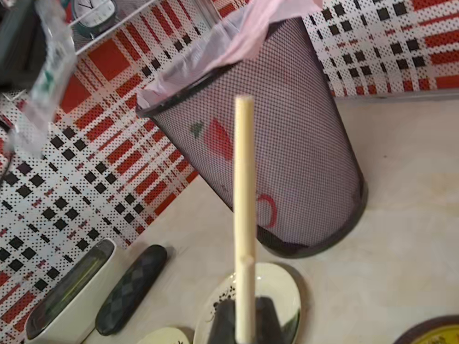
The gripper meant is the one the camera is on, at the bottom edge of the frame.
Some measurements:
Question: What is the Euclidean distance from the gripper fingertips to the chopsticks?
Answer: 0.044 m

